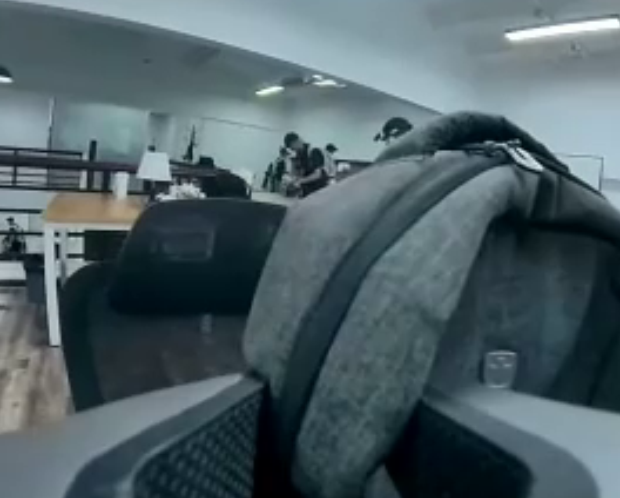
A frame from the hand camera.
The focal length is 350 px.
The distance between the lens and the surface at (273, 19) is 320 cm.
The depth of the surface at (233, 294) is 58 cm.
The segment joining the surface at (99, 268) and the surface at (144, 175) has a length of 190 cm.
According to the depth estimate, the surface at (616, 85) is 337 cm from the camera.
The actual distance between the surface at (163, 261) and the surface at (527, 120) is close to 547 cm.
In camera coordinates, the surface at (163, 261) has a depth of 53 cm.
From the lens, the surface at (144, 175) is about 215 cm away.
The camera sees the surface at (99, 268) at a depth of 48 cm.
